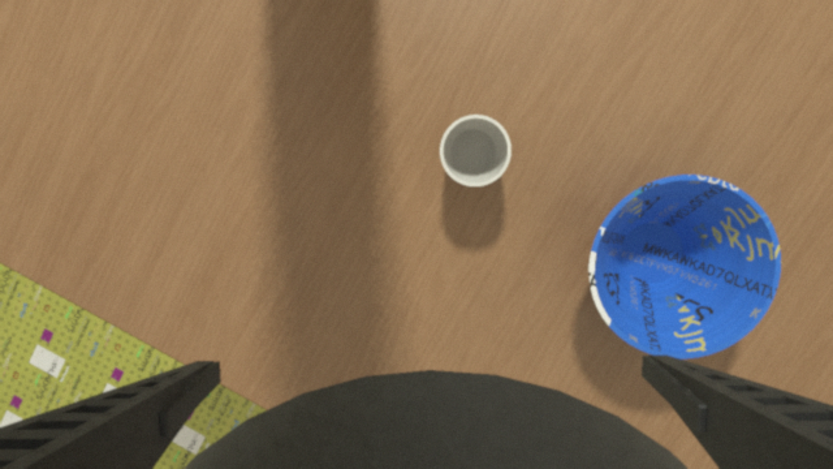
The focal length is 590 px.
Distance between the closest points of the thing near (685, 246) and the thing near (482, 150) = 70 millimeters
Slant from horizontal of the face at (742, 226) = 63°
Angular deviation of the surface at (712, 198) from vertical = 27°
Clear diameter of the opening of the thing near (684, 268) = 111 millimeters
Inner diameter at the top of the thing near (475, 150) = 42 millimeters
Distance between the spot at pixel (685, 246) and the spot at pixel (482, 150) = 164 millimeters
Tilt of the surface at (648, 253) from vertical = 90°
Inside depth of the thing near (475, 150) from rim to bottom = 48 millimeters
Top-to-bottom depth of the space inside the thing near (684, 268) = 62 millimeters
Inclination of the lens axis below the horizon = 82°
